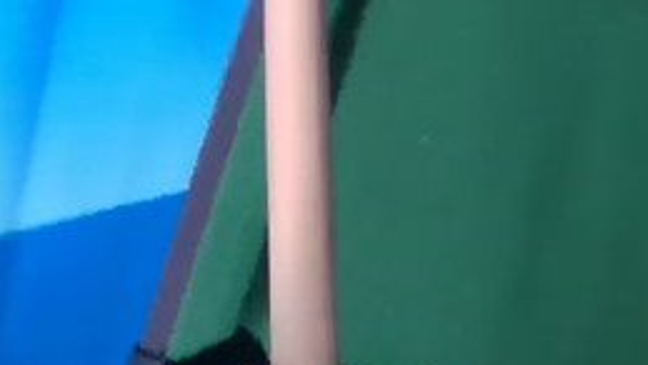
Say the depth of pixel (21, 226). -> about 0.44 m
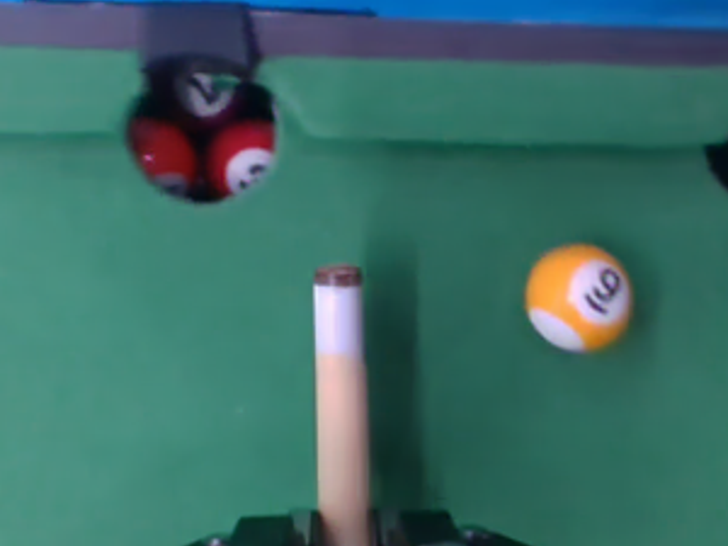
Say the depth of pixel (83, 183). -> about 0.26 m
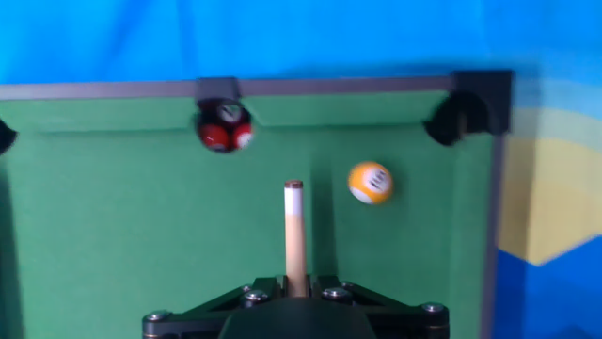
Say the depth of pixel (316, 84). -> about 0.25 m
